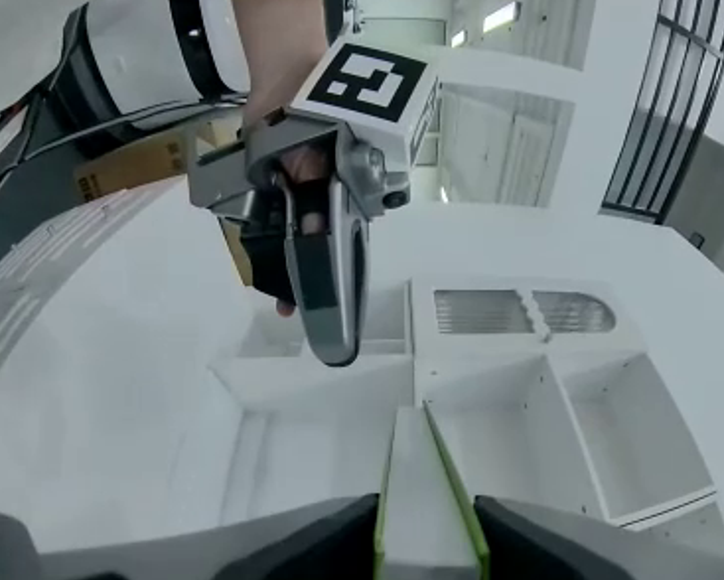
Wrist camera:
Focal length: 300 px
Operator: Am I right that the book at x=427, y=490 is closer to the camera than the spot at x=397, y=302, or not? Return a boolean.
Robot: true
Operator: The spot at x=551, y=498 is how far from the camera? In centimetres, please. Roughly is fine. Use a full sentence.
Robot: The distance between the lens and the spot at x=551, y=498 is 47 centimetres.
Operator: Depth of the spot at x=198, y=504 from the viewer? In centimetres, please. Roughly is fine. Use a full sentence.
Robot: From the lens, the spot at x=198, y=504 is about 53 centimetres away.
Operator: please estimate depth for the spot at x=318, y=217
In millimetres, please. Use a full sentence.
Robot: Measured from the camera, the spot at x=318, y=217 is 172 millimetres away.
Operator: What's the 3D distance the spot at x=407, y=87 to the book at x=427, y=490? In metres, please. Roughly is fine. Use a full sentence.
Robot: The book at x=427, y=490 lies at a distance from the spot at x=407, y=87 of about 0.19 metres.
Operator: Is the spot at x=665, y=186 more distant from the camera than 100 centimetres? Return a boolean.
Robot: true
